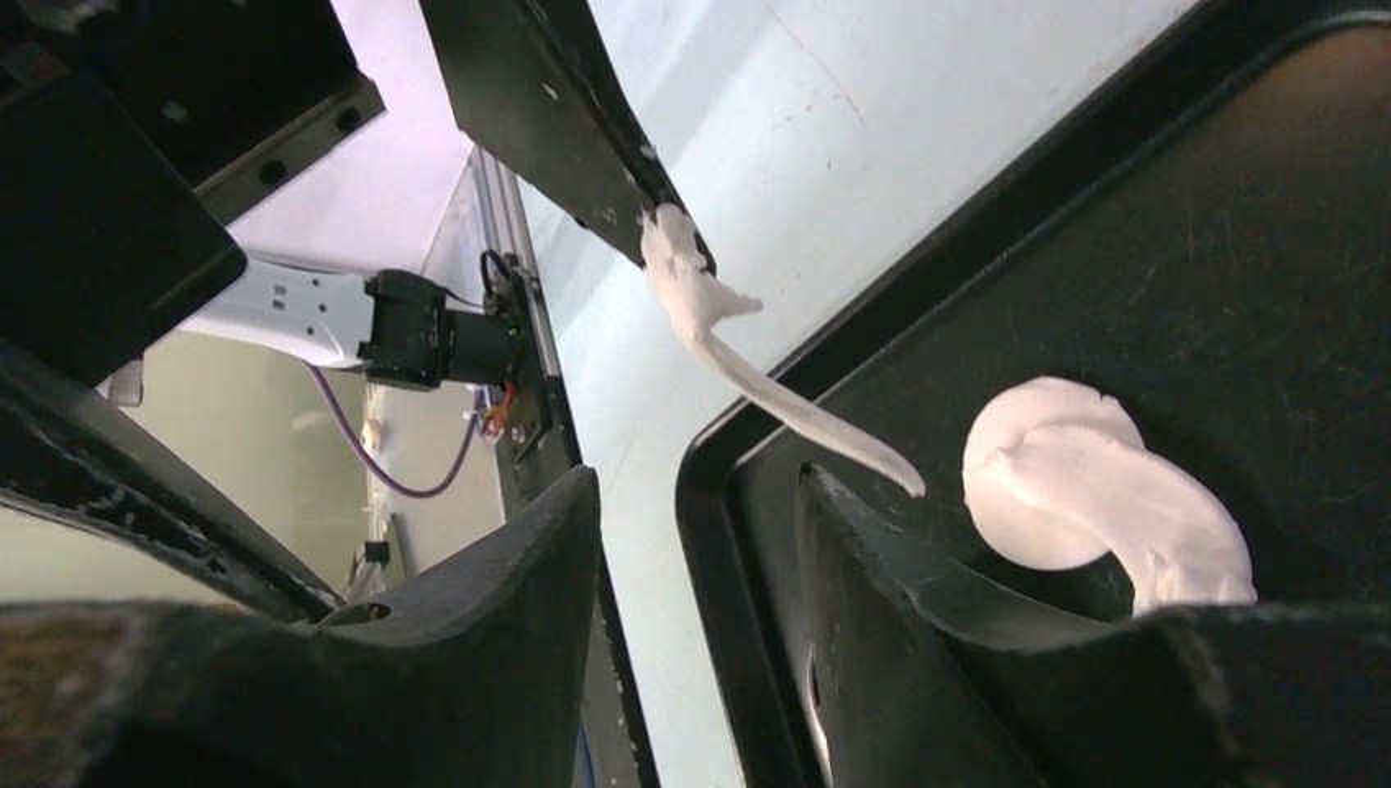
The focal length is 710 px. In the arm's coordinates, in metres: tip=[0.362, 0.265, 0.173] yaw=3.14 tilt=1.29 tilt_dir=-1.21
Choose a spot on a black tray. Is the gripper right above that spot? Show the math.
Black tray: pixel (1157, 270)
Where the gripper would land: (698, 478)
Error right in the picture: about 0.044 m
Error up in the picture: about 0.075 m
Picture right, in the arm's axes = (cos(yaw), sin(yaw)) = (cos(3.14), sin(3.14)) = (-1.000, 0.002)
Picture up, in the arm's axes = (-sin(yaw), cos(yaw)) = (-0.002, -1.000)
Move = error right * picture right + error up * picture up = 0.044 * (-1.000, 0.002) + 0.075 * (-0.002, -1.000) = (-0.044, -0.075) m
New position = tip + move = (0.362, 0.265) + (-0.044, -0.075) = (0.318, 0.190) m
Length of the move = sqrt((-0.044)^2 + (-0.075)^2) = 0.087 m
Lined up (within 0.02 m)? 0.087 >= 0.02, so no
